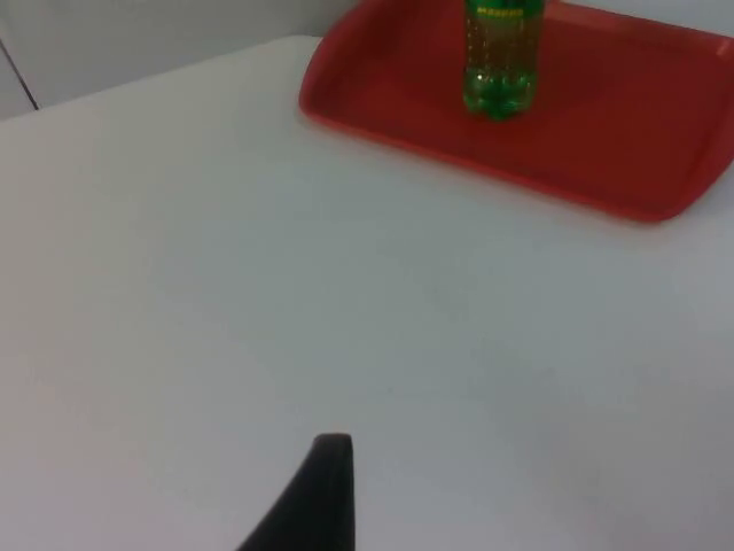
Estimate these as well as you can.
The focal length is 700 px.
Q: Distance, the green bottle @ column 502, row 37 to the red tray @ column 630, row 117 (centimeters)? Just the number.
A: 13.5
